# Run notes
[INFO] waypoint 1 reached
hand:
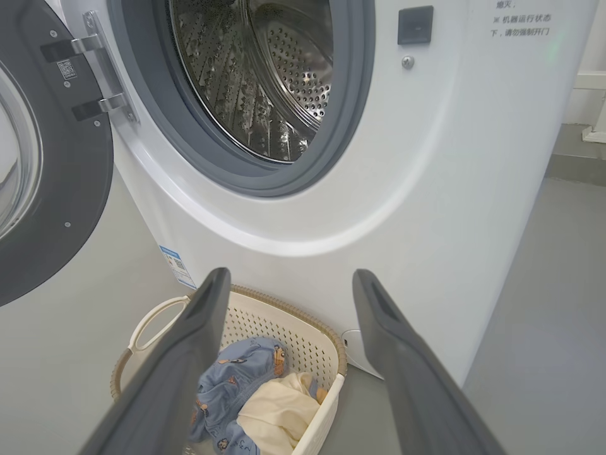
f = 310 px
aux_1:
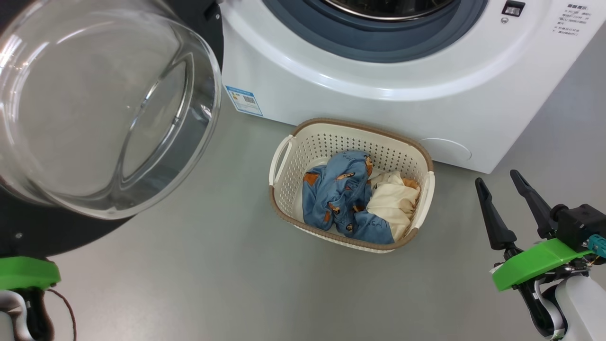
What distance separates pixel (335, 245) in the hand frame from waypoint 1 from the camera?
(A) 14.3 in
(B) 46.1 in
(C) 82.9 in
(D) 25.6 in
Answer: A
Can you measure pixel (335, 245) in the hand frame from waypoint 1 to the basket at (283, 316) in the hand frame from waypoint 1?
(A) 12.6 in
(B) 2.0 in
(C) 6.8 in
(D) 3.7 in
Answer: C
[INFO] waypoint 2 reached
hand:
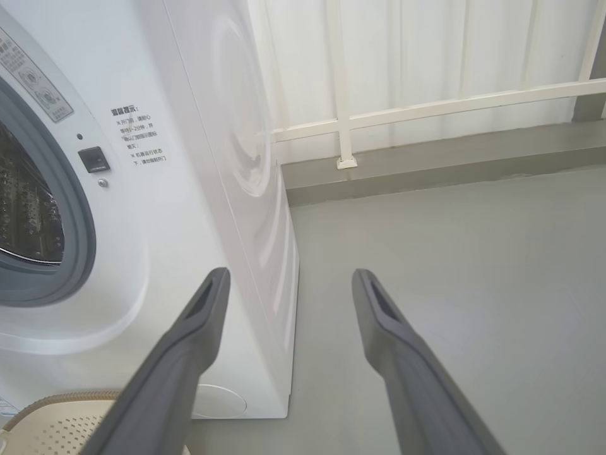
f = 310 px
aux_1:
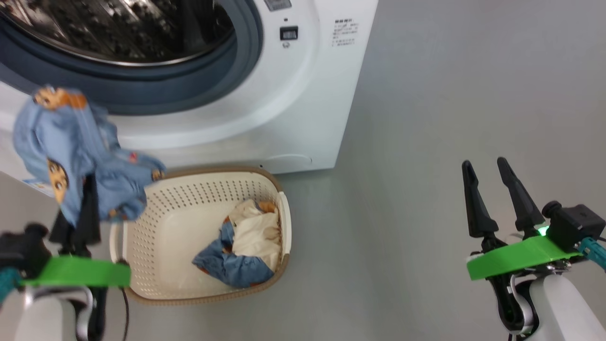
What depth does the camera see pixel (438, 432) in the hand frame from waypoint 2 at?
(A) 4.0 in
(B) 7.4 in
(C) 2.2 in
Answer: C
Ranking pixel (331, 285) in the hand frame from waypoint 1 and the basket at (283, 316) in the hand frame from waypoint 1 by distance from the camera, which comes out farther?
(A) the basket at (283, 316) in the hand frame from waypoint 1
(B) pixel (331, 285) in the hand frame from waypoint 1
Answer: A
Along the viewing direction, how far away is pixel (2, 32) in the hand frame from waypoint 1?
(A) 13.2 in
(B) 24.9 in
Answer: A
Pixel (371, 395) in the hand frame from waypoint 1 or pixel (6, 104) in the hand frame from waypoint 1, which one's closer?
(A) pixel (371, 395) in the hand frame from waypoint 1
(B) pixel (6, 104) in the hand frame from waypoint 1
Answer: B
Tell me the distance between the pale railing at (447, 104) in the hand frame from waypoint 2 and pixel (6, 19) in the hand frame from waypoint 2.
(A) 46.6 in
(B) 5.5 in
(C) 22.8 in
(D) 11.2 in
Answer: A
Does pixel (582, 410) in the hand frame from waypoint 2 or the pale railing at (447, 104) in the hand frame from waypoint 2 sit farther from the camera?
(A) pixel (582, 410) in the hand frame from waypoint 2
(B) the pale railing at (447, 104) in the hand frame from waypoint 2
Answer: B
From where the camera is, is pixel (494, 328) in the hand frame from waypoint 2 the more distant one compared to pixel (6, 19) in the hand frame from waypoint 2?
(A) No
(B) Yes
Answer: B
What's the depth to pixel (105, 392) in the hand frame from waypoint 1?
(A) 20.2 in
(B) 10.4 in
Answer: A
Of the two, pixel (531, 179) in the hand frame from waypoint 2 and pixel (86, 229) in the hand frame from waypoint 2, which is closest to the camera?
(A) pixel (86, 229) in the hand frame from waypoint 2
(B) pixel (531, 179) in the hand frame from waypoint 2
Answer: A
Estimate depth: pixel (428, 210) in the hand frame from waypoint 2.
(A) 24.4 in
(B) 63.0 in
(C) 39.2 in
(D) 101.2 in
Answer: C
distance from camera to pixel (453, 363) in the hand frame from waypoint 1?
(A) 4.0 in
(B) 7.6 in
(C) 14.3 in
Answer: C
